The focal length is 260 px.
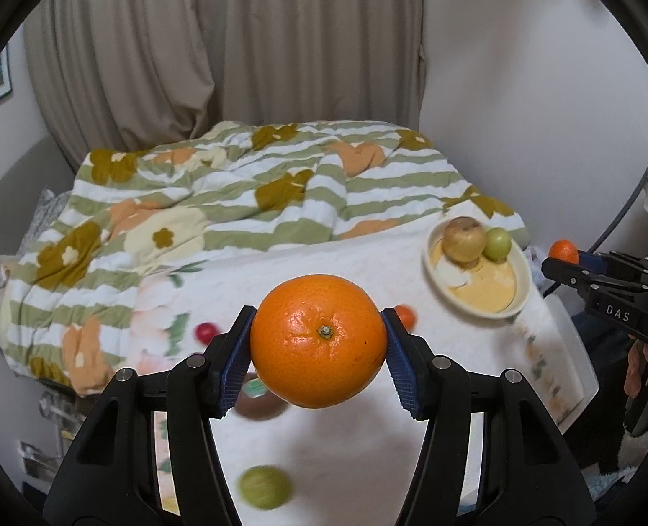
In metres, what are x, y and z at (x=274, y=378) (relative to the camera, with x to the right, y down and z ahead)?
(-0.018, 0.042, 0.086)

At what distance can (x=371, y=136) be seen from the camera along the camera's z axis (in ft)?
3.445

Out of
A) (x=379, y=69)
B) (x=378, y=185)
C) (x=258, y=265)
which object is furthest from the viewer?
(x=379, y=69)

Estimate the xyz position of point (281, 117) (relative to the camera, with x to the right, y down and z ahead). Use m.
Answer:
(-0.236, -0.799, 1.248)

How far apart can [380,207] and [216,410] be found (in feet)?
2.453

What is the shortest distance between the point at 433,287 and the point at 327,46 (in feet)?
4.165

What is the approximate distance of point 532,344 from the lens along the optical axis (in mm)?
282

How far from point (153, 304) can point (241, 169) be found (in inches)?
27.02

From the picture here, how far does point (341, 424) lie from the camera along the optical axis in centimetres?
24.5

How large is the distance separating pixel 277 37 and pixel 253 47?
12.9cm

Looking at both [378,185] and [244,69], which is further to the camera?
[244,69]

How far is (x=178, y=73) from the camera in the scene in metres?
0.790

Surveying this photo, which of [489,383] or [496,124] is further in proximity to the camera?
[496,124]

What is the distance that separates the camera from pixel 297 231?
1.947 ft

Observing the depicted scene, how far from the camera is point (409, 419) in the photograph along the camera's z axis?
24.4cm

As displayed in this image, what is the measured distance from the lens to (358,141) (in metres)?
1.027

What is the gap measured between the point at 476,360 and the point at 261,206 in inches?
25.98

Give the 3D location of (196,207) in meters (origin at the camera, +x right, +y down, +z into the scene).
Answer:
(-0.384, -0.161, 0.695)

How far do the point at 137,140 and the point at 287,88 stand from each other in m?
0.842

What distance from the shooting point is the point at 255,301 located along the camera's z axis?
13.59 inches

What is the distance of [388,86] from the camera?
3.922ft

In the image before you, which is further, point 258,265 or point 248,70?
point 248,70

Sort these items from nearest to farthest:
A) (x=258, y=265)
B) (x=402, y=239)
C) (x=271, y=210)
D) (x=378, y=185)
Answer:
(x=258, y=265) → (x=402, y=239) → (x=271, y=210) → (x=378, y=185)
